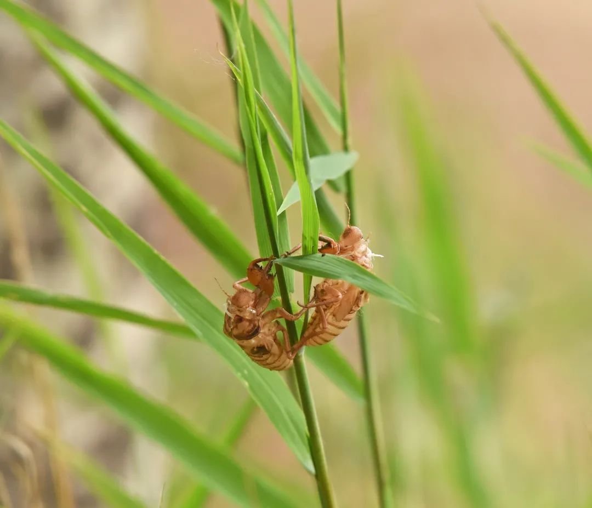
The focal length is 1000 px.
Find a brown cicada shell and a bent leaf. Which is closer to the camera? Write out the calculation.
Brown cicada shell: pixel (336, 292), depth ~ 22.6 cm
Bent leaf: pixel (353, 278), depth ~ 19.3 cm
Depths: 19.3 < 22.6
Closer: bent leaf
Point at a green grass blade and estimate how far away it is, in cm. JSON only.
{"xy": [265, 142], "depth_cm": 20.5}
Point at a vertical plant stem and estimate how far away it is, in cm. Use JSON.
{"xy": [307, 407], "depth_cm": 19.4}
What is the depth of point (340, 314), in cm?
22.2
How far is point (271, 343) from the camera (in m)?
0.206
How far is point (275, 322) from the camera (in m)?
0.217
